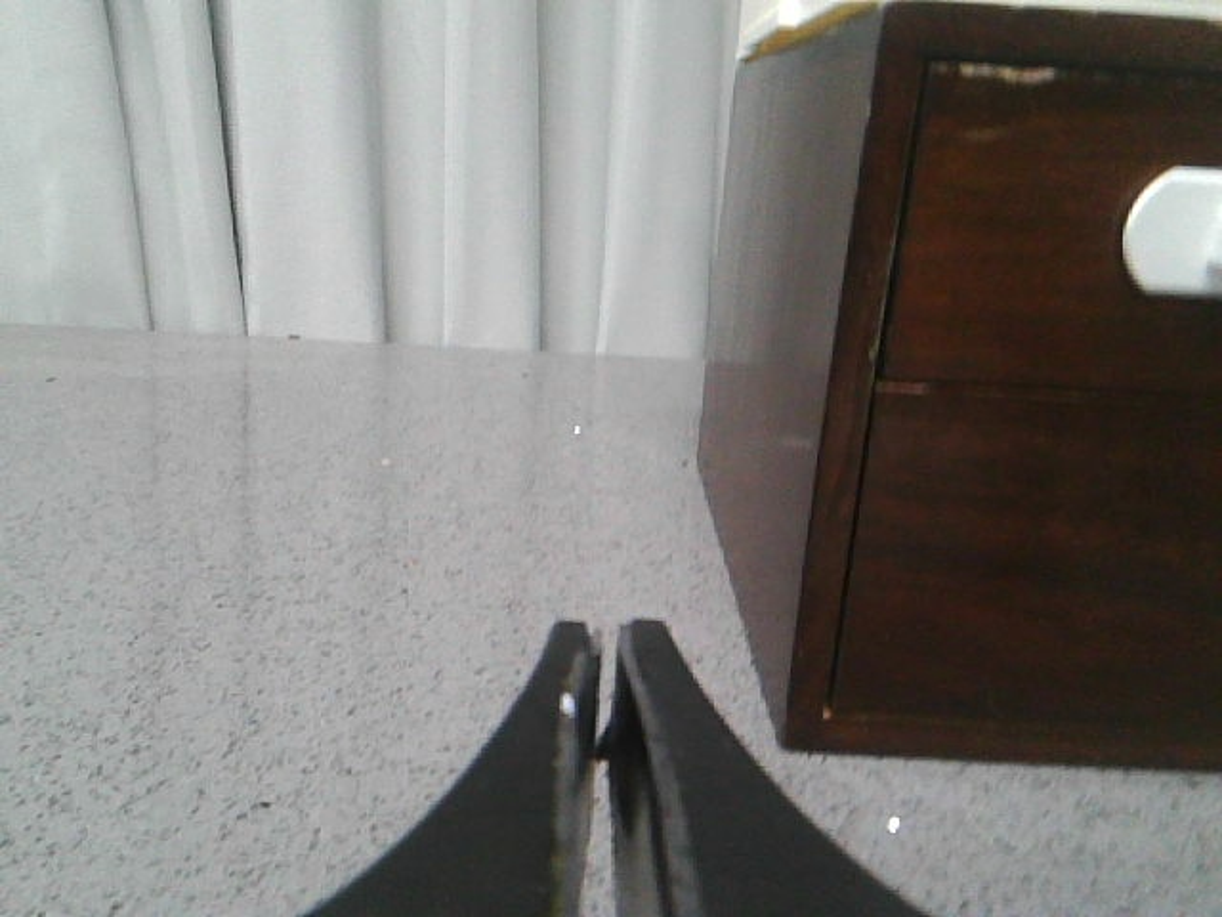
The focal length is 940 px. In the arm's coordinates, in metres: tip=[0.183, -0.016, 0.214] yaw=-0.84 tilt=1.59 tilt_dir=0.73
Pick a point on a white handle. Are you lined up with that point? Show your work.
White handle: at (1173, 228)
Spot straight below the gripper: below the picture
Error right in the picture ≈ 0.142 m
Error up in the picture ≈ 0.141 m
Picture right, in the arm's axes = (cos(yaw), sin(yaw)) = (cos(-0.84), sin(-0.84)) = (0.667, -0.745)
Picture up, in the arm's axes = (-sin(yaw), cos(yaw)) = (0.745, 0.667)
Move = error right × picture right + error up × picture up = 0.142 × (0.667, -0.745) + 0.141 × (0.745, 0.667) = (0.200, -0.012) m
New position = tip + move = (0.183, -0.016) + (0.200, -0.012) = (0.383, -0.028) m
Length of the move = √(0.200² + (-0.012)²) = 0.200 m
Lined up (within 0.02 m)? 0.200 ≥ 0.02, so no
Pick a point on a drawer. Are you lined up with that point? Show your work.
Drawer: at (1033, 157)
Spot straight below the gripper: below the picture
Error right in the picture ≈ 0.106 m
Error up in the picture ≈ 0.147 m
Picture right, in the arm's axes = (cos(yaw), sin(yaw)) = (cos(-0.84), sin(-0.84)) = (0.667, -0.745)
Picture up, in the arm's axes = (-sin(yaw), cos(yaw)) = (0.745, 0.667)
Move = error right × picture right + error up × picture up = 0.106 × (0.667, -0.745) + 0.147 × (0.745, 0.667) = (0.180, 0.019) m
New position = tip + move = (0.183, -0.016) + (0.180, 0.019) = (0.363, 0.003) m
Length of the move = √(0.180² + 0.019²) = 0.181 m
Lined up (within 0.02 m)? 0.181 ≥ 0.02, so no
